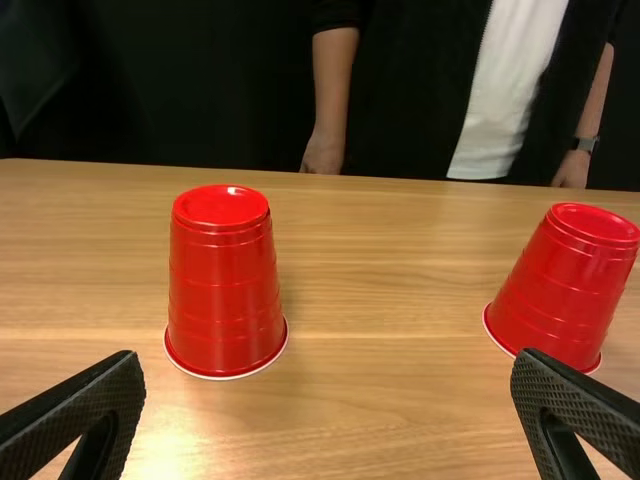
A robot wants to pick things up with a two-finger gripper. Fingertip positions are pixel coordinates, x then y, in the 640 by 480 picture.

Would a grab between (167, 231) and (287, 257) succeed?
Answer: Yes

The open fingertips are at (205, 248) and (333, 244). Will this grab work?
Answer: No

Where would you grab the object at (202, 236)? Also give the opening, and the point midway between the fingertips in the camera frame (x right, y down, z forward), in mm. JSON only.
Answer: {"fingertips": [[152, 255], [288, 248]], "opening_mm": 88, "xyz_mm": [-66, 9, 260]}

